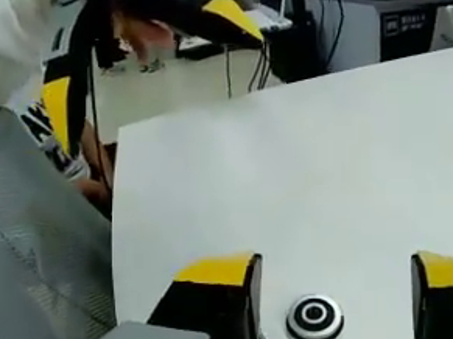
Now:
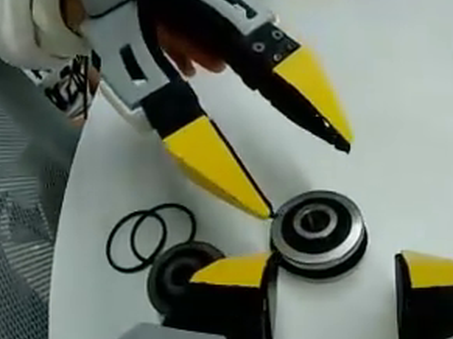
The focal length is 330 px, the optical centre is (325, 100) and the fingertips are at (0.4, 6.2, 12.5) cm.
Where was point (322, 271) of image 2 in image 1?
out of view
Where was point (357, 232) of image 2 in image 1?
[338, 318]
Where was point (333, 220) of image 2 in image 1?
[324, 313]
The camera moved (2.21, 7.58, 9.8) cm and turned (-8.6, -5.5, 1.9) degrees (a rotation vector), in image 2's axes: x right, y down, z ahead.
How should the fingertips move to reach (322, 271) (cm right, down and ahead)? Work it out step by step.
Match in image 1: out of view, so can't triangulate
Estimated depth ≈ 12.5 cm
Right of the camera ≈ -0.1 cm
Down from the camera ≈ 7.2 cm
Offset = (right, down, depth) - fingertips = (-0.1, 7.2, 12.5) - (0.4, 6.2, 12.5) = (-0.5, 1.0, 0.0) cm
Between the fingers? maybe
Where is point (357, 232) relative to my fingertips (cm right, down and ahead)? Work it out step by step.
Match in image 1: (338, 318)
Lens distortion: too large to triangulate
Estimated depth ≈ 13.1 cm
Right of the camera ≈ 1.4 cm
Down from the camera ≈ 5.6 cm
Offset = (right, down, depth) - fingertips = (1.4, 5.6, 13.1) - (0.4, 6.2, 12.5) = (1.0, -0.6, 0.6) cm
Between the fingers? maybe
